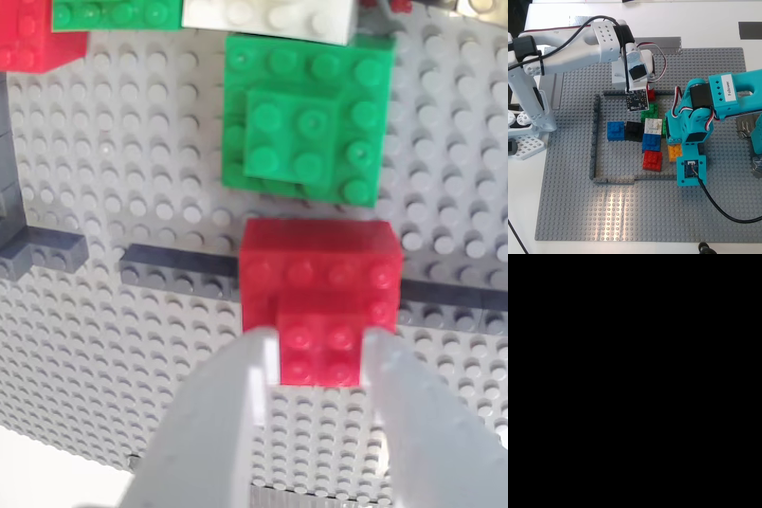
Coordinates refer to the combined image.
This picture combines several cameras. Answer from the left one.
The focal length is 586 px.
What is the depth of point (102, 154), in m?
0.150
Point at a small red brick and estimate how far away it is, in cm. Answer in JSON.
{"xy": [320, 337], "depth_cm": 11.6}
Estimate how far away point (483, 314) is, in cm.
14.0
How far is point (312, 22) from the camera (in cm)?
10.2
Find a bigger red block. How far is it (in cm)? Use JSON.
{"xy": [320, 259], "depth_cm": 12.0}
